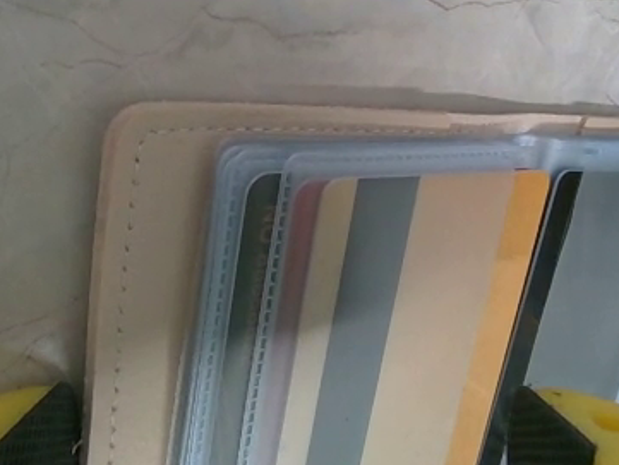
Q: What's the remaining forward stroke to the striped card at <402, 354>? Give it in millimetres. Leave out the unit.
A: 26
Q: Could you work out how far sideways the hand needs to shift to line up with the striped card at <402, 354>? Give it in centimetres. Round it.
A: right 2
